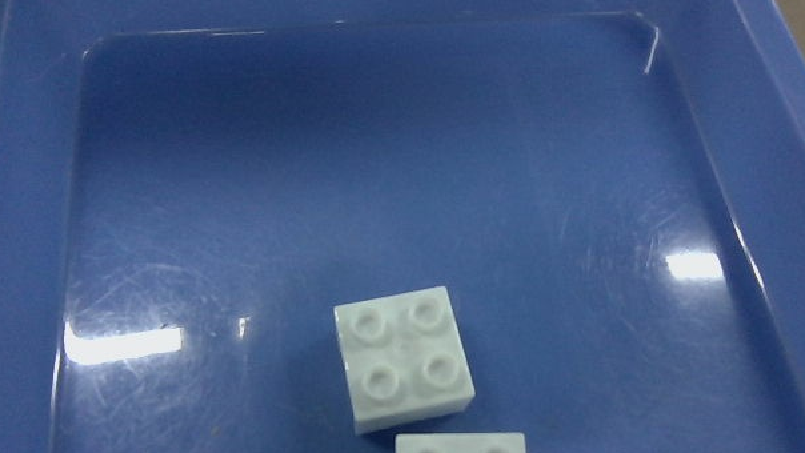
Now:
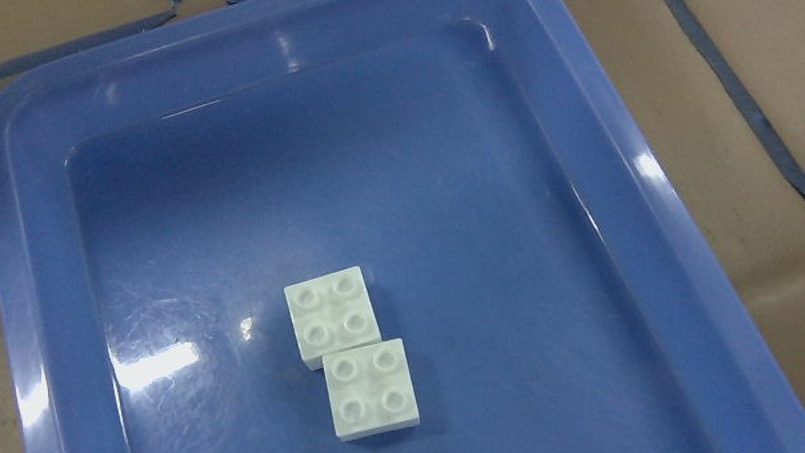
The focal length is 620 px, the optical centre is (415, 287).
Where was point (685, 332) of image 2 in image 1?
out of view
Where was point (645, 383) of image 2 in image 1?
out of view
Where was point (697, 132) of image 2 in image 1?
out of view
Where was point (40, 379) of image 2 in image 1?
out of view
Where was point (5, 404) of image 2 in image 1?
out of view
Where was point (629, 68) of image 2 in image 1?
out of view
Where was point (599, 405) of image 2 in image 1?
out of view
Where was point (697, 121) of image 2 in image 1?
out of view
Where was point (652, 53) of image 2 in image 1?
out of view
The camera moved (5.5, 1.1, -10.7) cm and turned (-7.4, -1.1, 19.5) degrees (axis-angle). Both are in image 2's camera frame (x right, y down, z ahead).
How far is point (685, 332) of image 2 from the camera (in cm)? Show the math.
Same point in image 1: out of view, so can't triangulate
Estimated depth ~ 25.3 cm
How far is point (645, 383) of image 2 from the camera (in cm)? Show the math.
Same point in image 1: out of view, so can't triangulate
Estimated depth ~ 26.8 cm
